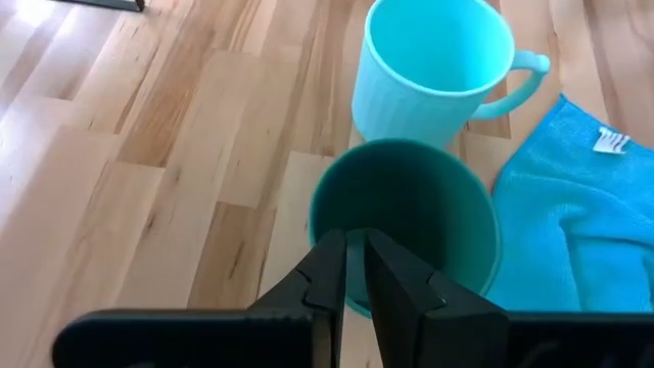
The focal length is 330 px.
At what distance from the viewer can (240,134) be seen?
25.8 cm

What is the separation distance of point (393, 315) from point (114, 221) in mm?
223

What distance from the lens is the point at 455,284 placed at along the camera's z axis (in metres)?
0.07

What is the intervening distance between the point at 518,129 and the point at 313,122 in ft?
0.56

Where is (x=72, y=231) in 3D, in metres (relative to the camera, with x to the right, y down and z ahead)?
(-0.174, 0.030, 0.222)

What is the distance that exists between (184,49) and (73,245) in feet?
0.59

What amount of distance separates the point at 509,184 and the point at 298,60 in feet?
0.66

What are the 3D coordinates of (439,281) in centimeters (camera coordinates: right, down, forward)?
(2.3, 2.0, 6.9)

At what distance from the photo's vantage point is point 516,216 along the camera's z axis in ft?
0.77

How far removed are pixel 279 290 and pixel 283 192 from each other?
7.04 inches

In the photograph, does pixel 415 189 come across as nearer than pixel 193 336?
No

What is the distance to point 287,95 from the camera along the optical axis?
0.903 ft

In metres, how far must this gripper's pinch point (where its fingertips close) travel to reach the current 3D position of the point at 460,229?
0.06

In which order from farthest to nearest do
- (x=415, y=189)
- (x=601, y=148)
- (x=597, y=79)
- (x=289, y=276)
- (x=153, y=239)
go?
(x=597, y=79), (x=601, y=148), (x=153, y=239), (x=415, y=189), (x=289, y=276)

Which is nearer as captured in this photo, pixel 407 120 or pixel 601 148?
pixel 407 120

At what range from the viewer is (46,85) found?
0.27 m

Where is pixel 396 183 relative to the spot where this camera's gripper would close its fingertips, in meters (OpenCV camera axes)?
(0.022, -0.021, 0.046)

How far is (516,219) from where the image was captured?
0.23 metres

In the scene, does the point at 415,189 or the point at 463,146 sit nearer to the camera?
the point at 415,189

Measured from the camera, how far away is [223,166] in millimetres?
247

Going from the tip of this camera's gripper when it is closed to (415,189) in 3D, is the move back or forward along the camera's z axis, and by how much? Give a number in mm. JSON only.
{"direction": "forward", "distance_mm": 45}

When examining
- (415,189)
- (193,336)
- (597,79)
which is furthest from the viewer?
(597,79)

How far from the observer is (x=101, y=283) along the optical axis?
210 mm

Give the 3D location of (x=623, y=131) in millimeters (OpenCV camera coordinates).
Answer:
(253, -48, 282)

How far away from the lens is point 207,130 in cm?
25.8

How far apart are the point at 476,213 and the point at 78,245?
0.802 feet

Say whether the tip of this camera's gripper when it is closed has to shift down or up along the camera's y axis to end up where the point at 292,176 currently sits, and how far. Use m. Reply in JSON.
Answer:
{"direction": "up", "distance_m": 0.027}
